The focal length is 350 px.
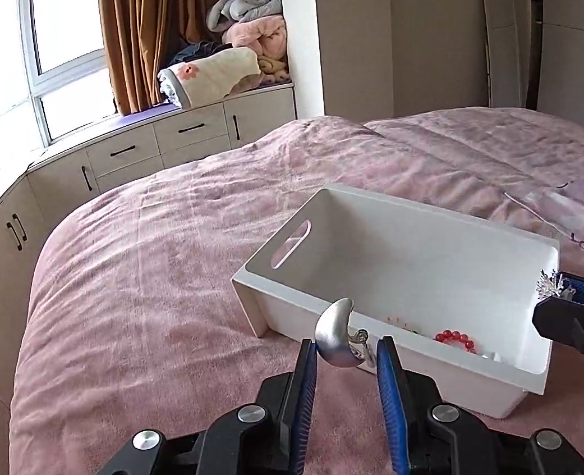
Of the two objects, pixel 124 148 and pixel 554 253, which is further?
pixel 124 148

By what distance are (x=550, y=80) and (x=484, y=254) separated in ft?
8.089

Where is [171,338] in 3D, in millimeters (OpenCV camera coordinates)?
(-146, 116, 380)

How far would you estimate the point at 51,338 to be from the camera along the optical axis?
1.302 feet

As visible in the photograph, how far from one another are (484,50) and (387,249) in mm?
2070

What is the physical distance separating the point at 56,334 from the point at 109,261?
16.1 centimetres

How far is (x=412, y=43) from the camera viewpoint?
154.0 centimetres

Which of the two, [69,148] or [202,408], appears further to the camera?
[69,148]

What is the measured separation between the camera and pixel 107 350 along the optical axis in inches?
14.60

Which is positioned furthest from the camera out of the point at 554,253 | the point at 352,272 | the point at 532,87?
the point at 532,87

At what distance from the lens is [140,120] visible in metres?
1.502

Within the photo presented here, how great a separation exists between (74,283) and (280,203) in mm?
389

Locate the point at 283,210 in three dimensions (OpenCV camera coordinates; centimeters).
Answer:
(-1.6, -4.5, 58.7)

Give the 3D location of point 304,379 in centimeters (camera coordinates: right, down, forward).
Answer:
(0.3, 4.2, 9.7)

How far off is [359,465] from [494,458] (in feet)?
0.782

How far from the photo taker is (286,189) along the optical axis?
64.4 centimetres

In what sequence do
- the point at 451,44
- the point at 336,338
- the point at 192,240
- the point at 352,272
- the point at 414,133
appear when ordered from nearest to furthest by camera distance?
1. the point at 336,338
2. the point at 352,272
3. the point at 192,240
4. the point at 414,133
5. the point at 451,44

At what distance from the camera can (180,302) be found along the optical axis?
43.1cm

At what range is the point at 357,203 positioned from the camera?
410 millimetres

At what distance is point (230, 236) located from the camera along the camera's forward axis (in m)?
0.539

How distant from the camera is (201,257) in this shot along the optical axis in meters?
0.504

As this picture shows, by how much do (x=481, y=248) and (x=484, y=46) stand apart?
2.097 metres
